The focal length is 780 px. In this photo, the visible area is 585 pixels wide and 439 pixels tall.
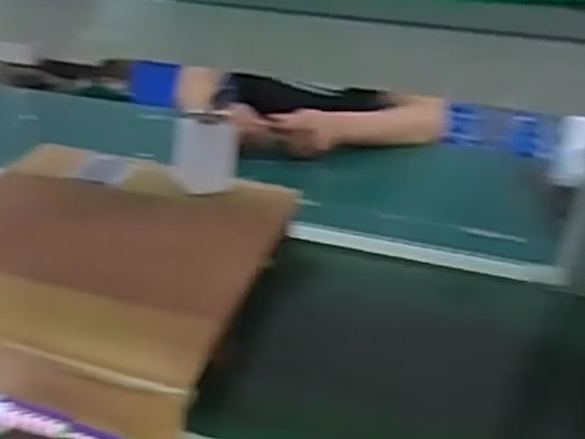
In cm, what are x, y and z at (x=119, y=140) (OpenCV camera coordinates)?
(-30.4, -13.9, 135.6)

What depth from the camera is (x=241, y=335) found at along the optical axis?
812 millimetres

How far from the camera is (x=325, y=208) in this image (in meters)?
1.383

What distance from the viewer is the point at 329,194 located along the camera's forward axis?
138.5 cm

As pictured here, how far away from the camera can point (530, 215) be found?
1357 millimetres

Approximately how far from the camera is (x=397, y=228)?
4.535 feet

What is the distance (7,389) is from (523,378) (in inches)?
26.54

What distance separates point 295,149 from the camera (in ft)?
4.025

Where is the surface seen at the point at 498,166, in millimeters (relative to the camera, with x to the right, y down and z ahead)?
(319, -81, 1392)

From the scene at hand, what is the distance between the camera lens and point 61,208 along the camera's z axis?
841mm

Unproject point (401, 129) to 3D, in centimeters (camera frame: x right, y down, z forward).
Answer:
(16.5, -14.2, 136.1)

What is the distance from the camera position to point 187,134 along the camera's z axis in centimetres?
91.9

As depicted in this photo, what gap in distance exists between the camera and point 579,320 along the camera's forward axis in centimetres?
97.6
